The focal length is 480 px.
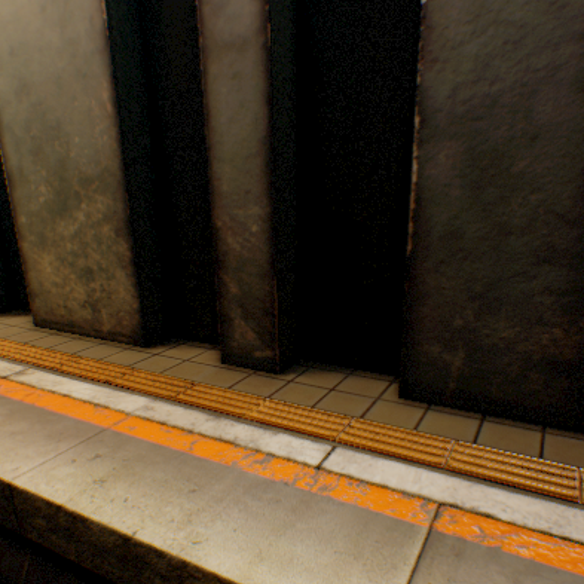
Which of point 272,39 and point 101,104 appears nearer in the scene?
point 272,39

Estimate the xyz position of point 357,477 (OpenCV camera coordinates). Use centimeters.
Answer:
(34, 96, 234)

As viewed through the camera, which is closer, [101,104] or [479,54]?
[479,54]

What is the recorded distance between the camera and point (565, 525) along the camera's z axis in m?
1.95

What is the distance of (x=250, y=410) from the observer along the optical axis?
3.08m

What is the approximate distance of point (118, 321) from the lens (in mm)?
4518

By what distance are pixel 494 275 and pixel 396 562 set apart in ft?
5.69

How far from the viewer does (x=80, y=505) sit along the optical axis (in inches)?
85.8

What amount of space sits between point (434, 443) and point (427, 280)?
3.32ft

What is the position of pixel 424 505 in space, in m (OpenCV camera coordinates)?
(0.62, 1.01, 2.12)

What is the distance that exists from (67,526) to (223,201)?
237 cm

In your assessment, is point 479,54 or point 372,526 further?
point 479,54

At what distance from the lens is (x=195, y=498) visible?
2.21m

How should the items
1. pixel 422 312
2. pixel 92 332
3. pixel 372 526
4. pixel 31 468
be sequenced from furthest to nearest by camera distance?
pixel 92 332
pixel 422 312
pixel 31 468
pixel 372 526

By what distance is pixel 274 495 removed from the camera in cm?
222

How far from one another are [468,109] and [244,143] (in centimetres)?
150

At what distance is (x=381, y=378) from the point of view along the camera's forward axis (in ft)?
11.8

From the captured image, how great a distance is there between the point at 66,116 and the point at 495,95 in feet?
11.4

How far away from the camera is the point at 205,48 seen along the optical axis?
3.47m

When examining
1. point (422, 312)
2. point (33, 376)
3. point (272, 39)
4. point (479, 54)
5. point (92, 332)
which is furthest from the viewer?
point (92, 332)

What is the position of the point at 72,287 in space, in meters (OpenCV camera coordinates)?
(-2.15, -0.01, 4.74)

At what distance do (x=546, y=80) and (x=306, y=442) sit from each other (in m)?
2.29

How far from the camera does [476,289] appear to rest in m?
2.87
